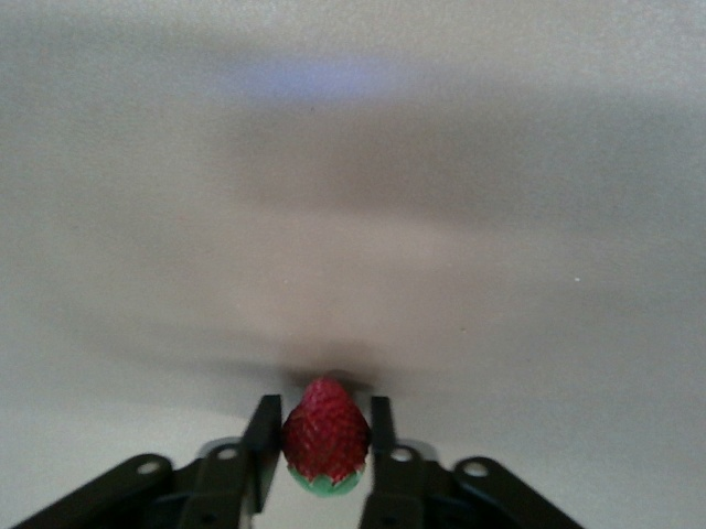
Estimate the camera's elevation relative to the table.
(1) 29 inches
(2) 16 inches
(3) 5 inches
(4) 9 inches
(3) 5 inches
